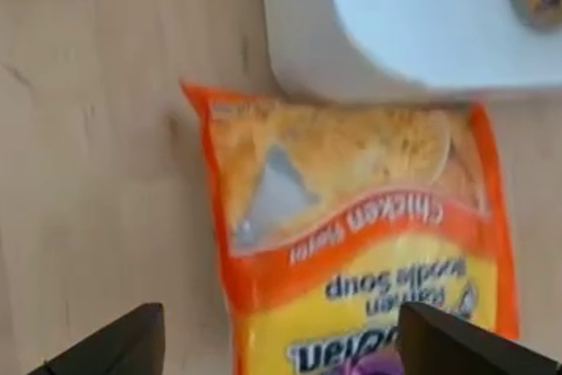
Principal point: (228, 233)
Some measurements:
> Assuming camera axes x right, y down, z forward, what's the position vector of the orange noodle soup packet with respect to the gripper fingertips, in centimetres?
(3.9, -0.7, 9.0)
